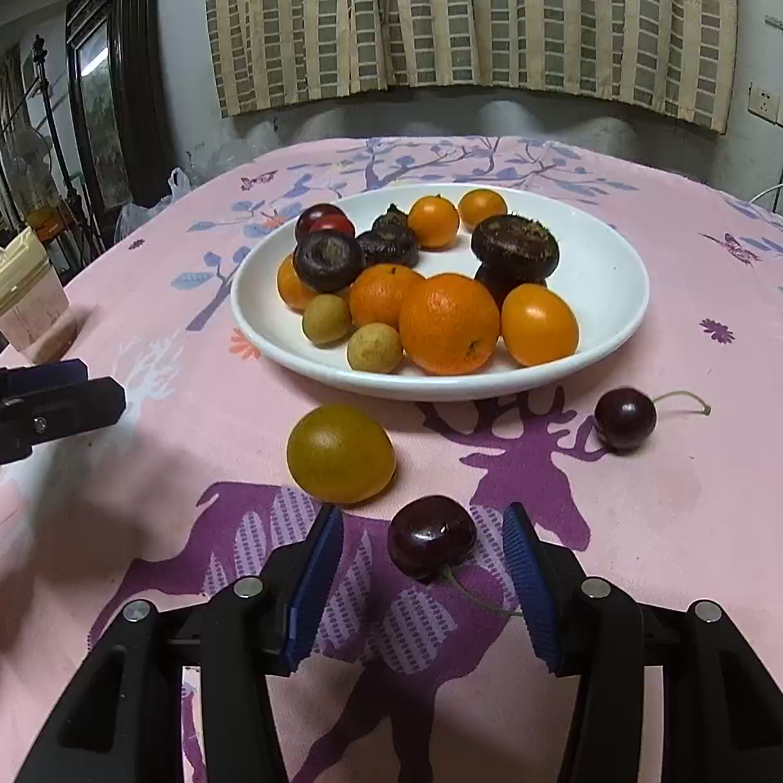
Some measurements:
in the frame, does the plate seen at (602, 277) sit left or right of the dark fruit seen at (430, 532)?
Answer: right
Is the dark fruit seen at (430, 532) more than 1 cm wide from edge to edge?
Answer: yes
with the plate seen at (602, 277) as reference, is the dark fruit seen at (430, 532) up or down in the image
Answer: down
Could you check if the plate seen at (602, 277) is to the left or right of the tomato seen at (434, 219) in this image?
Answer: right
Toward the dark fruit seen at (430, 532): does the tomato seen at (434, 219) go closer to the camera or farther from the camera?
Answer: closer
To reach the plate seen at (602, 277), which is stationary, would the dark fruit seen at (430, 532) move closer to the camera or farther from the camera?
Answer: farther
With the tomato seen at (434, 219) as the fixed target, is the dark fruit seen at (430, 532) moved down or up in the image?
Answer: up
